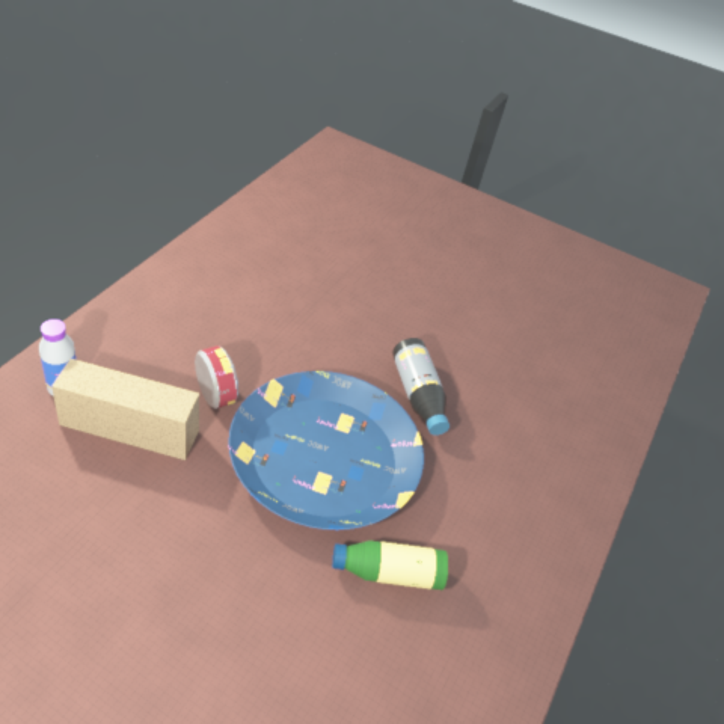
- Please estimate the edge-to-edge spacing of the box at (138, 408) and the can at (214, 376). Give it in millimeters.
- ~31 mm
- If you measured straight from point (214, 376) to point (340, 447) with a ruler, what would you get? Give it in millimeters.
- ~200 mm
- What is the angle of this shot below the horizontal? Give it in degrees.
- ~45 degrees
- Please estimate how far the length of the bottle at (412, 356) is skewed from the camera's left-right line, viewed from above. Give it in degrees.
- ~76 degrees
